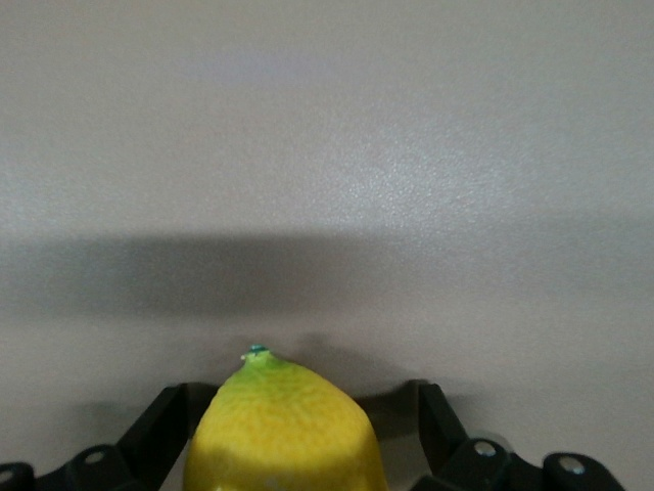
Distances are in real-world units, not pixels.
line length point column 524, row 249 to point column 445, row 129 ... 0.05 m
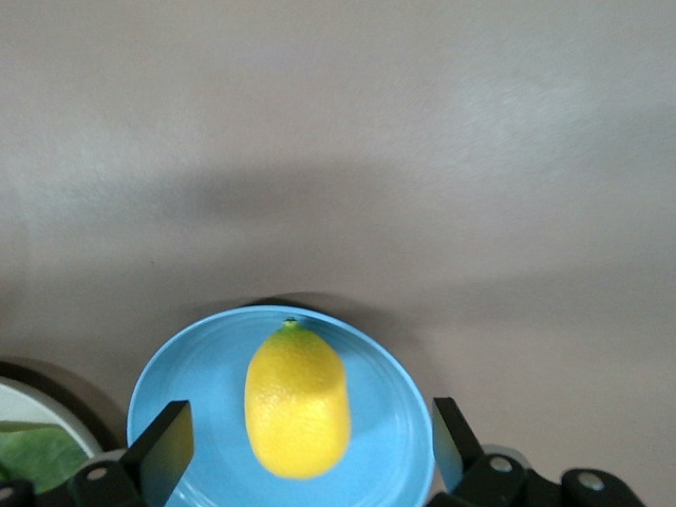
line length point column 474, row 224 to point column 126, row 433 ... 0.29 m
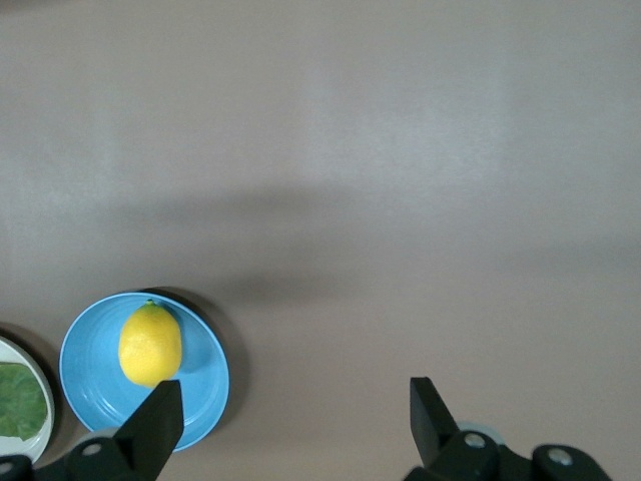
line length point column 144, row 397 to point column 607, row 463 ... 0.55 m
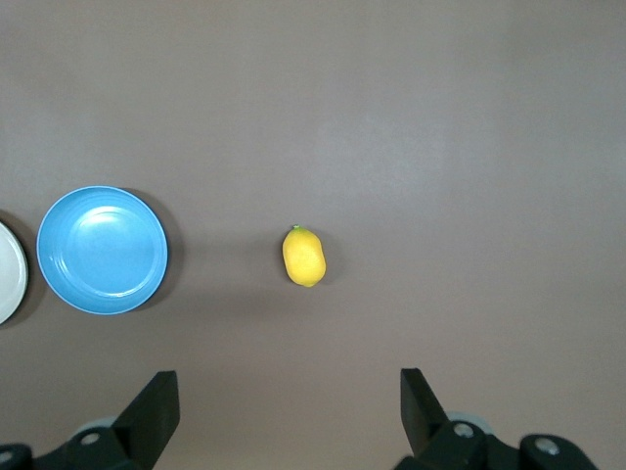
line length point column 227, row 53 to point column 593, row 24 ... 0.55 m
